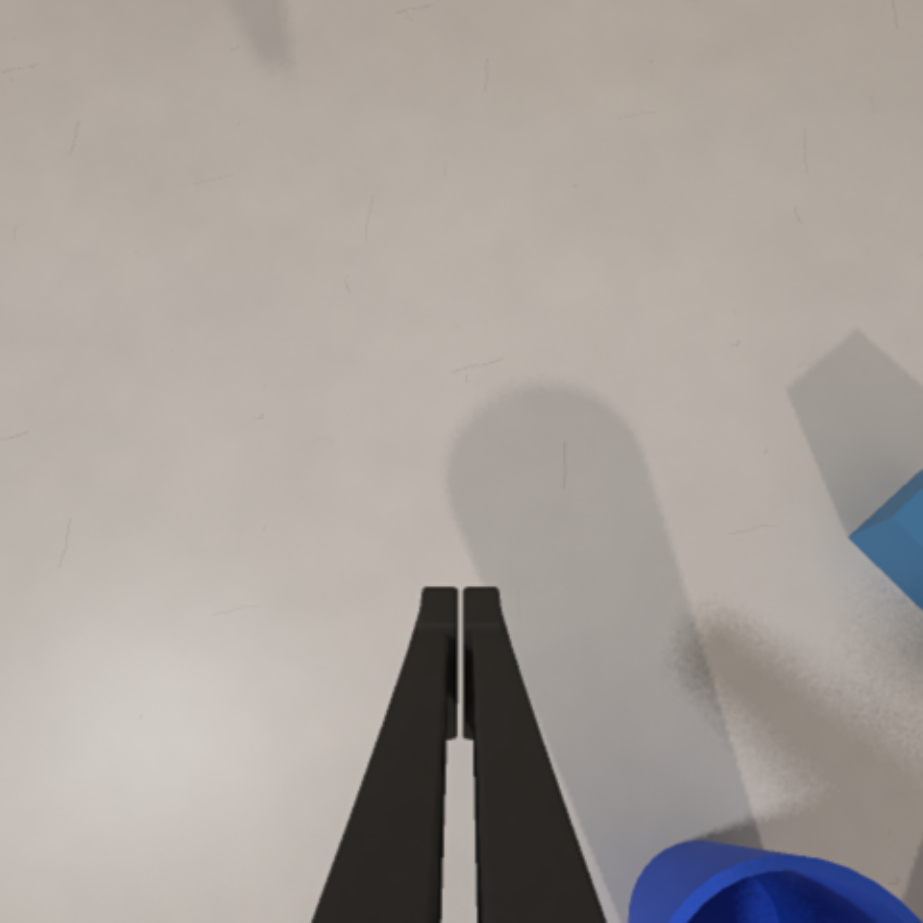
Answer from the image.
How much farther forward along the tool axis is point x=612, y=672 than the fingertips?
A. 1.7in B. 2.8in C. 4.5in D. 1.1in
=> C
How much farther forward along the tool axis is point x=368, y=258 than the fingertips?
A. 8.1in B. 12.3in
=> A
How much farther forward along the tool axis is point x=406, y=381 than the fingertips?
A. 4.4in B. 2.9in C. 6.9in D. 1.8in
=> C
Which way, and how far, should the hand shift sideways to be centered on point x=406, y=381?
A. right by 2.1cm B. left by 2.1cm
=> B
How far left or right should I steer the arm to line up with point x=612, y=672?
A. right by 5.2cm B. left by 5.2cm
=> A
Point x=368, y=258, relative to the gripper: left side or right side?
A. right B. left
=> B
